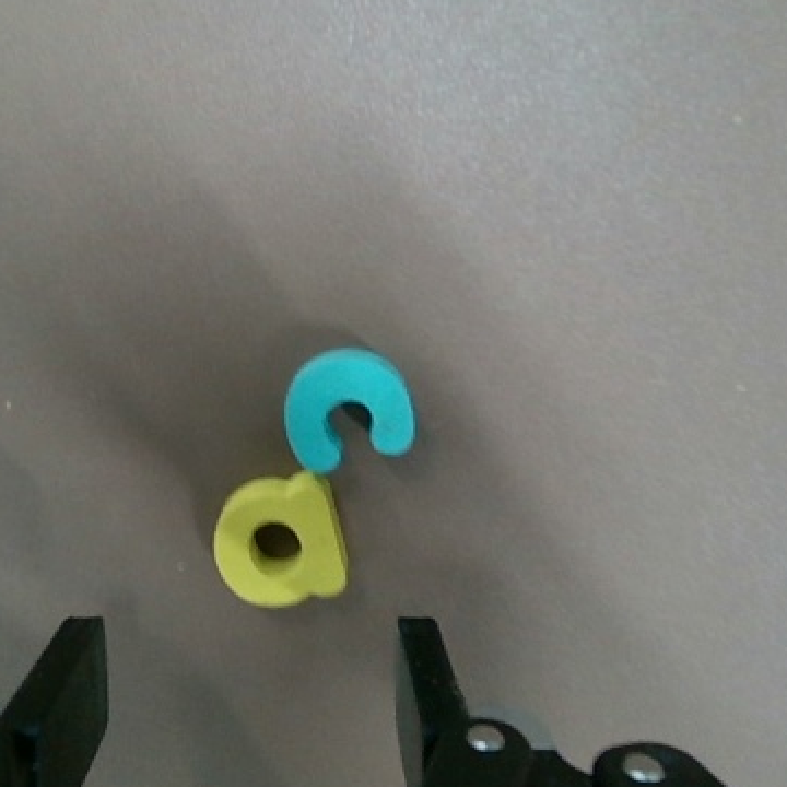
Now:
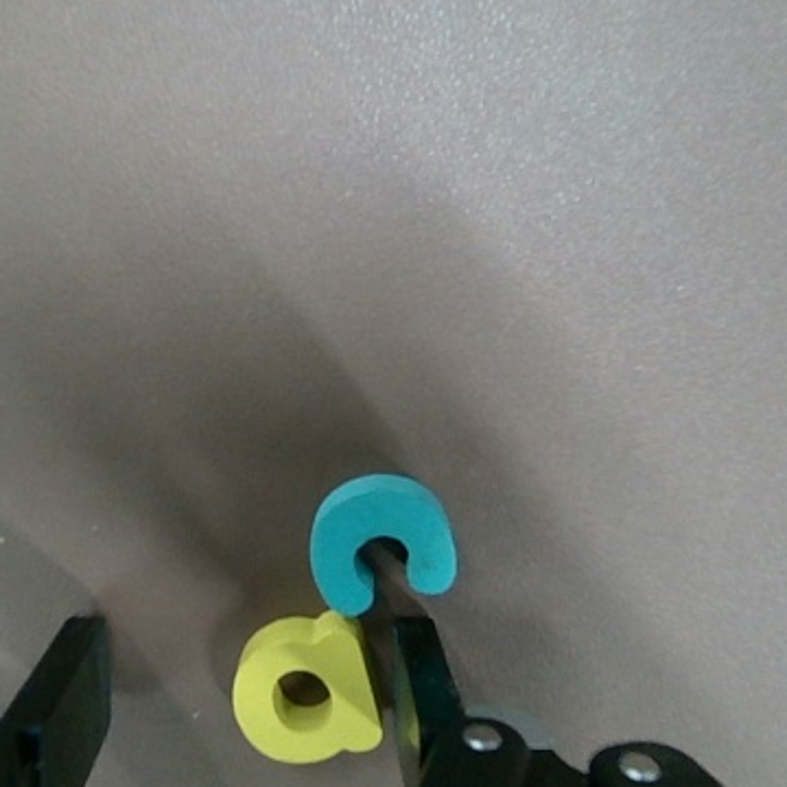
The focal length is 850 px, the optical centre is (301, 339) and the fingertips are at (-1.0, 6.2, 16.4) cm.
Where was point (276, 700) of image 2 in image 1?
[252, 549]
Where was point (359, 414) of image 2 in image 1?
[322, 310]
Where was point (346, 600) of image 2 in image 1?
[316, 459]
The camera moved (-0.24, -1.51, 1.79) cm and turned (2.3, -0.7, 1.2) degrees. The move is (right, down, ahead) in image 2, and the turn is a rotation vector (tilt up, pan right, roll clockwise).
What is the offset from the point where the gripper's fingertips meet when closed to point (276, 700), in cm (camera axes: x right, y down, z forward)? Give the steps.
Same point in image 1: (252, 549)
Lens distortion: small
Without the rotation = (252, 549) rotated by (-2.3, 0.7, -1.2) degrees = (267, 586)
Parallax in y = 586 − 700 = -114 px
Pixels from centre = 586 − 339 = 247 px
Depth = (focal length × move down − pixels from centre × move ahead) ÷ parallax = (850 × (-1.51) − 247 × 1.79) ÷ (-114) = (-1283.5 − 442.13) ÷ (-114) = -1725.63 ÷ (-114) = 15.1 cm
Right of the camera = (x − centre x) × depth ÷ focal length = (276 − 301) × 15.1 ÷ 850 = -0.4 cm
Down from the camera = (y − centre y) × depth ÷ focal length = (700 − 339) × 15.1 ÷ 850 = 6.4 cm
From the fingertips = (right, down, depth) − fingertips = (-0.4, 6.4, 15.1) − (-1.0, 6.2, 16.4) = (0.6, 0.2, -1.3) cm
Between the fingers? yes
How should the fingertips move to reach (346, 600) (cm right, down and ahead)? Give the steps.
Same point in image 1: (316, 459)
Lens distortion: small
Without the rotation = (316, 459) rotated by (-2.3, 0.7, -1.2) degrees = (329, 494)
Parallax in y = 494 − 600 = -106 px
Pixels from centre = 494 − 339 = 155 px
Depth = (focal length × move down − pixels from centre × move ahead) ÷ parallax = (850 × (-1.51) − 155 × 1.79) ÷ (-106) = (-1283.5 − 277.45) ÷ (-106) = -1560.95 ÷ (-106) = 14.7 cm
Right of the camera = (x − centre x) × depth ÷ focal length = (346 − 301) × 14.7 ÷ 850 = 0.8 cm
Down from the camera = (y − centre y) × depth ÷ focal length = (600 − 339) × 14.7 ÷ 850 = 4.5 cm
From the fingertips = (right, down, depth) − fingertips = (0.8, 4.5, 14.7) − (-1.0, 6.2, 16.4) = (1.8, -1.7, -1.7) cm
Between the fingers? no
